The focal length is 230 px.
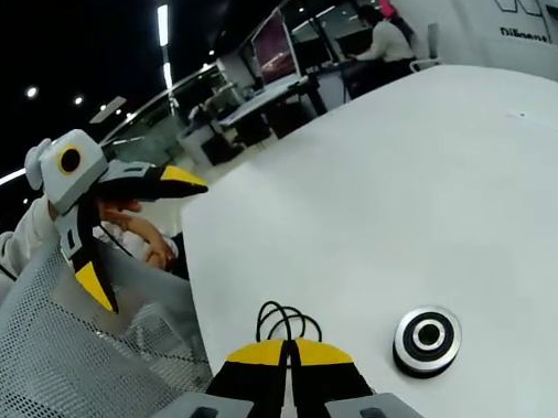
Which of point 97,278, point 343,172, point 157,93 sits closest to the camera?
point 97,278

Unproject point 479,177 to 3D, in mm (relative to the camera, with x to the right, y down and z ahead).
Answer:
(218, -40, 185)

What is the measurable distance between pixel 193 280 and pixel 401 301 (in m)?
0.24

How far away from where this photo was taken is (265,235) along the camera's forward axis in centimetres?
28.0

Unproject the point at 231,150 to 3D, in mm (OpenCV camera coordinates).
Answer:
(-808, -985, 3789)

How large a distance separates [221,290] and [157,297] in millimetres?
87

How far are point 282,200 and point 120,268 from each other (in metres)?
0.23

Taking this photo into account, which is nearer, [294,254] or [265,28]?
[294,254]

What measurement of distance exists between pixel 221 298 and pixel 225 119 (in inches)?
26.06

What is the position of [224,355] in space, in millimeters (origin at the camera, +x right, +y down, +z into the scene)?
(-48, 124, 168)

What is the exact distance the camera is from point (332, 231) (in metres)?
0.23

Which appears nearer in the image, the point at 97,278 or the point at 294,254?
the point at 97,278

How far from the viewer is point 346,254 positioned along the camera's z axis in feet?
0.66

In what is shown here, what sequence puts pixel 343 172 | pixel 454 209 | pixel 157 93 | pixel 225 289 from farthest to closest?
1. pixel 157 93
2. pixel 343 172
3. pixel 225 289
4. pixel 454 209

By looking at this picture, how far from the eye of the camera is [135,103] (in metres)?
4.08

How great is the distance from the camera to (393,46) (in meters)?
1.46

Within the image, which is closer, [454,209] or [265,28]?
[454,209]

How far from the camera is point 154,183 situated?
199mm

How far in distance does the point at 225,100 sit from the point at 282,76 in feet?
11.72

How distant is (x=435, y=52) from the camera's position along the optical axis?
143.9cm

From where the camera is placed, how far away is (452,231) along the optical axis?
0.524 feet

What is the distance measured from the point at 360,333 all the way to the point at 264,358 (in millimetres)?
91

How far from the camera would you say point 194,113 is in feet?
11.56
